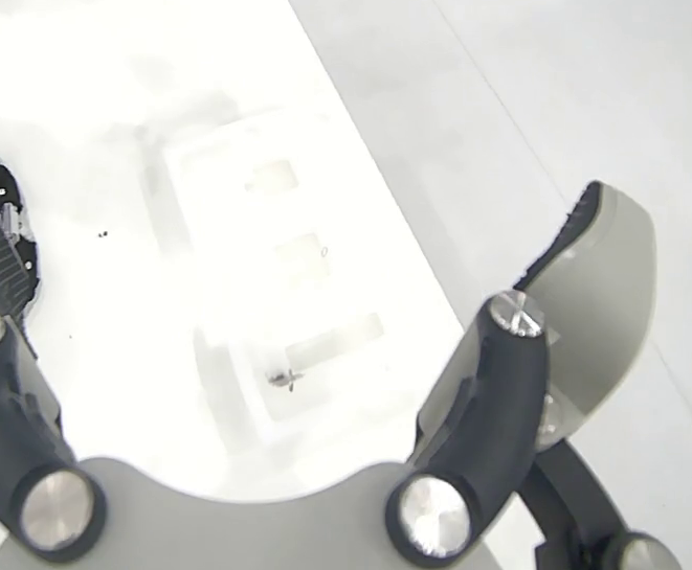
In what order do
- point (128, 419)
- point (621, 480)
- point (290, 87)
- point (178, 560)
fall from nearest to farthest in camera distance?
point (178, 560), point (128, 419), point (290, 87), point (621, 480)

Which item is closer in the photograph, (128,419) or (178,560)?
(178,560)

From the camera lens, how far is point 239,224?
493 mm

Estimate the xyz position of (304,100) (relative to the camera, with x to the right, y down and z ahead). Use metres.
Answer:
(-0.046, -0.201, 0.525)

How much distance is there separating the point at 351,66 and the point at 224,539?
1308 mm

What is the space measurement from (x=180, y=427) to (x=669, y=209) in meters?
1.351

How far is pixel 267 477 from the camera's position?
0.496m

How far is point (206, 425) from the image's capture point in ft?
1.611

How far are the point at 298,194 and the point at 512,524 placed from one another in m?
0.368

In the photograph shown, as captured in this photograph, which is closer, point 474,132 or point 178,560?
point 178,560

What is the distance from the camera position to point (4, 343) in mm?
81

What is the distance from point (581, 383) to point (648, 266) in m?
0.023

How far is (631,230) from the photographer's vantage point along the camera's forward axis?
93 mm

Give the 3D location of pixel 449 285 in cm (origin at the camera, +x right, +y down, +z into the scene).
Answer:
(22.7, -0.5, 119.8)

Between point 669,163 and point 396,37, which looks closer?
point 396,37

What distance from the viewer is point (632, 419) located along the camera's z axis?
1.236 m

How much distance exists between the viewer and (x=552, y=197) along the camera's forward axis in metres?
1.289

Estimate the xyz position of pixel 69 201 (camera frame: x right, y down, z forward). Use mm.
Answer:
(-293, -83, 488)

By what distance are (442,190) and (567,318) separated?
3.879ft

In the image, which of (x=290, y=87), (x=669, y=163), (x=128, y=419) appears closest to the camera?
(x=128, y=419)

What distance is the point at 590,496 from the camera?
93 millimetres

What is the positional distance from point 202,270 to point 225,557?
46.9 centimetres

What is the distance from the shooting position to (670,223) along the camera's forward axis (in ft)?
4.433
